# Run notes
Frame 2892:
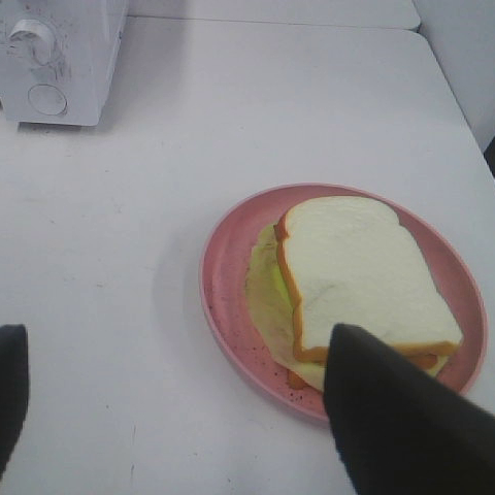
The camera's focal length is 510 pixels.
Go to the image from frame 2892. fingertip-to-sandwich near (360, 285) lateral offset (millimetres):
130 to the right
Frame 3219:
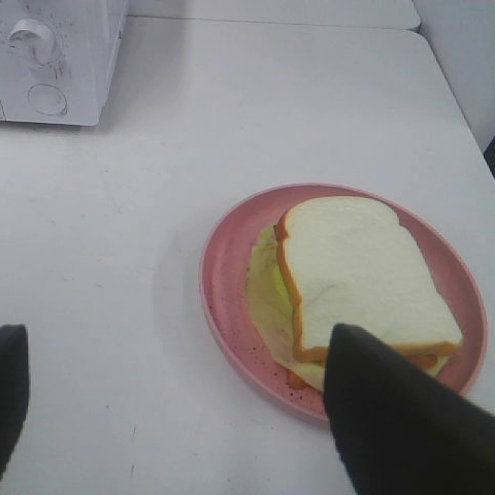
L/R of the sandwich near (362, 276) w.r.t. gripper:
right
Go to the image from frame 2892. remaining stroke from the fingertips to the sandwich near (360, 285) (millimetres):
216
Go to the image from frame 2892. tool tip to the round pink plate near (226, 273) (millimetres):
299
